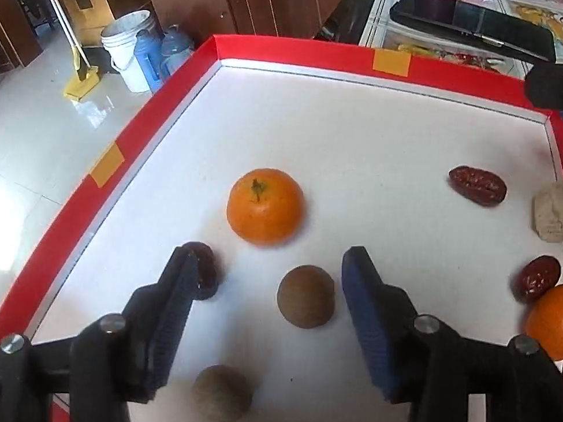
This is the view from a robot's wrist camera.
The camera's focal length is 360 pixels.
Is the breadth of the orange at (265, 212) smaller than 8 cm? Yep.
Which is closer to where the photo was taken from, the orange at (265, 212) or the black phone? The orange.
